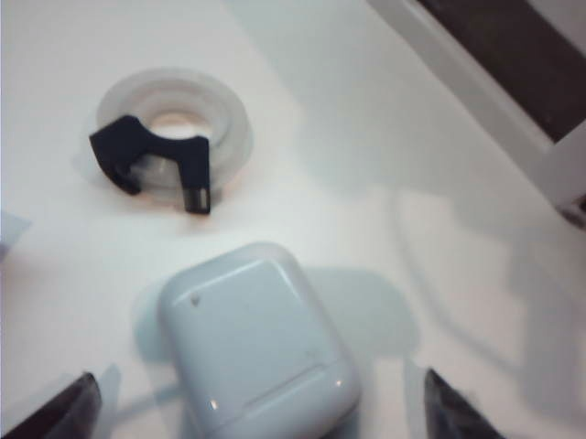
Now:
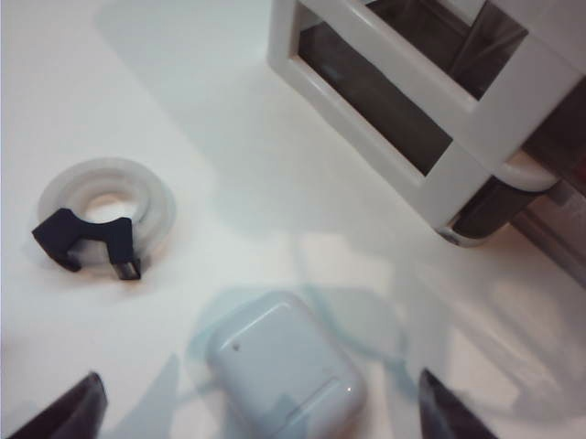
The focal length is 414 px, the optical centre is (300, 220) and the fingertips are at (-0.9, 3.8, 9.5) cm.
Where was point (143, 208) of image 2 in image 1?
[221, 131]
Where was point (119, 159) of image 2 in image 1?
[197, 72]
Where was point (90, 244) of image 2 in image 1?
[157, 162]
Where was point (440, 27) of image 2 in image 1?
out of view
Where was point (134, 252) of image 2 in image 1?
[209, 179]
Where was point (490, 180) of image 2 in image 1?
out of view
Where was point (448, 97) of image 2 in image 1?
out of view
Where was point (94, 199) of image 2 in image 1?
[161, 116]
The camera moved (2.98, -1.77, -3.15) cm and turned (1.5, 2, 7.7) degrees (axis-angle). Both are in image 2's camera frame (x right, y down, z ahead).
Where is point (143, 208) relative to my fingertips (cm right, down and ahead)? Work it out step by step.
In image 1: (221, 131)
Lens distortion: small
Corrected for the turn = (221, 131) rotated by (-1.5, -2, -7.7) degrees = (196, 154)
Parallax in y = 154 - 208 = -54 px
Pixels from centre = 154 - 220 = -66 px
Depth = (focal length * move down - pixels from centre * move ahead) / parallax = (414 * (-1.77) - (-66) * (-3.15)) / (-54) = (-732.78 - 207.9) / (-54) = -940.68 / (-54) = 17.4 cm
Right of the camera = (x - centre x) * depth / focal length = (143 - 300) * 17.4 / 414 = -6.6 cm
Down from the camera = (y - centre y) * depth / focal length = (208 - 220) * 17.4 / 414 = -0.5 cm
From the fingertips = (right, down, depth) - fingertips = (-6.6, -0.5, 17.4) - (-0.9, 3.8, 9.5) = (-5.7, -4.3, 7.9) cm
Between the fingers? no
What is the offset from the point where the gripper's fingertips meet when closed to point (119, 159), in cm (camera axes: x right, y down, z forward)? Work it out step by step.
In image 1: (197, 72)
Lens distortion: small
Corrected for the turn = (197, 72) rotated by (-1.5, -2, -7.7) degrees = (164, 99)
Parallax in y = 99 - 159 = -60 px
Pixels from centre = 99 - 220 = -121 px
Depth = (focal length * move down - pixels from centre * move ahead) / parallax = (414 * (-1.77) - (-121) * (-3.15)) / (-60) = (-732.78 - 381.15) / (-60) = -1113.93 / (-60) = 18.6 cm
Right of the camera = (x - centre x) * depth / focal length = (119 - 300) * 18.6 / 414 = -8.1 cm
Down from the camera = (y - centre y) * depth / focal length = (159 - 220) * 18.6 / 414 = -2.7 cm
From the fingertips = (right, down, depth) - fingertips = (-8.1, -2.7, 18.6) - (-0.9, 3.8, 9.5) = (-7.2, -6.5, 9.1) cm
Between the fingers? no
